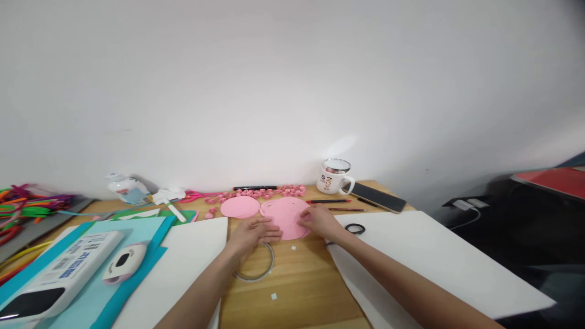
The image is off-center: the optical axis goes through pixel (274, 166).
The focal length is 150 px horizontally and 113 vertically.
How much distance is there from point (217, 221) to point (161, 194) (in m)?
0.21

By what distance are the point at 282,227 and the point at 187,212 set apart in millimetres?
263

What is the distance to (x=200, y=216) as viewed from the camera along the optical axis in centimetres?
39.4

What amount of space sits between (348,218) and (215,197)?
0.38m

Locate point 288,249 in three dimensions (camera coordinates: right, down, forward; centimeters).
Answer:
(3.1, 23.8, 31.2)

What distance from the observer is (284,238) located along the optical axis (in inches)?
13.05

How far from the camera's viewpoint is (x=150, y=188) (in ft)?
1.45

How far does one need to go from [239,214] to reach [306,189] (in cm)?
23.1

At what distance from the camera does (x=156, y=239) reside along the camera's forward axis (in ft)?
1.04

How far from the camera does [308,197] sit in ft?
1.49

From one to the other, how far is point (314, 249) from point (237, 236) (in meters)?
0.17

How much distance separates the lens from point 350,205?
420 mm

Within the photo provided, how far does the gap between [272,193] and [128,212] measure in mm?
399

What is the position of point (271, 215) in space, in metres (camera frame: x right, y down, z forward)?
(-0.007, 0.176, 0.391)

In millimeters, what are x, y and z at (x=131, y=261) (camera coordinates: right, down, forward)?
(-254, 228, 259)

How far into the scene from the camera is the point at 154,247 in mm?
301

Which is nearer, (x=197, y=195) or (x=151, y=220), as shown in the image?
(x=151, y=220)

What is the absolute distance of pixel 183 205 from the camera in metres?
0.43

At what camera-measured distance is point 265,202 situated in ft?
1.42
